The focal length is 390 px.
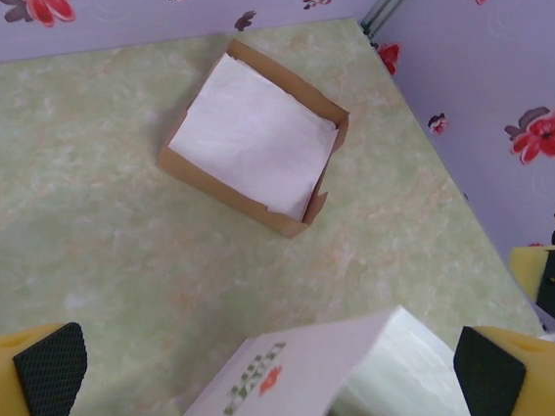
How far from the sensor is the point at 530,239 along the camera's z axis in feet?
2.296

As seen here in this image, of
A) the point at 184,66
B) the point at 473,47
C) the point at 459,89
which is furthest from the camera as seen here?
the point at 459,89

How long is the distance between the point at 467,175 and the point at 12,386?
809 mm

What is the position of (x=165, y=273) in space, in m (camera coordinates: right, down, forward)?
(-0.130, 0.076, 0.445)

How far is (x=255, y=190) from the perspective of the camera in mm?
502

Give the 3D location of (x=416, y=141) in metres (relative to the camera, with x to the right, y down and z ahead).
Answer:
(0.250, -0.120, 0.698)

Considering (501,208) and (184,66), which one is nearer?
(184,66)

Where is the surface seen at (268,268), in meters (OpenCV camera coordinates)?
(-0.012, 0.078, 0.498)

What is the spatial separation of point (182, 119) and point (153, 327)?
25.3cm

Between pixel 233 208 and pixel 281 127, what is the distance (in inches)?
5.64

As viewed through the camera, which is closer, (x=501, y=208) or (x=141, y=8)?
(x=141, y=8)

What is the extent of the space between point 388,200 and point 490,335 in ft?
1.818

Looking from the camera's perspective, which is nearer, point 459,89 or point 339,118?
point 339,118

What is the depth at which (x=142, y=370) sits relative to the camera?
15.81 inches

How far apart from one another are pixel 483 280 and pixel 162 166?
53.7 centimetres

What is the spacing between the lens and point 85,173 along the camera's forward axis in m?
0.446

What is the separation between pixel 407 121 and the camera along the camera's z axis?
2.318 ft

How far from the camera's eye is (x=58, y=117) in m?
0.455

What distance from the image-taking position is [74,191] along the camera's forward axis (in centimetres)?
43.5

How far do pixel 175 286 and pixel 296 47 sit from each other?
0.453 m

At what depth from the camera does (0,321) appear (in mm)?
366

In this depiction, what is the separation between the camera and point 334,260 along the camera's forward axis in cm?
54.2

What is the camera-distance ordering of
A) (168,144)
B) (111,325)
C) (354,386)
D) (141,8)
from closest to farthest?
1. (354,386)
2. (111,325)
3. (168,144)
4. (141,8)
